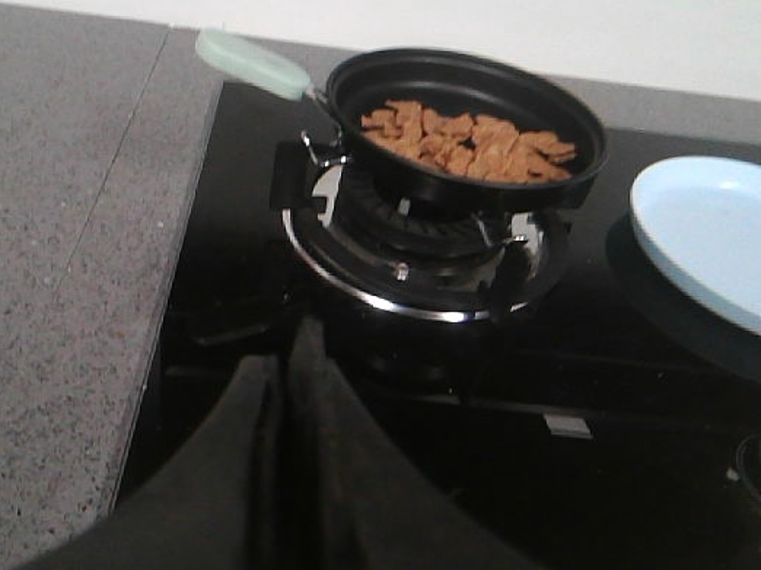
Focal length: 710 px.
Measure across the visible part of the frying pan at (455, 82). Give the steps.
True size ~ 21.2 cm
Edges: (213, 66), (598, 171)
Size in the image = sqrt((598 - 213)**2 + (171 - 66)**2) = 399 px
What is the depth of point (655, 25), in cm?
66.6
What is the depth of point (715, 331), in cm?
42.0
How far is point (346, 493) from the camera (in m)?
0.077
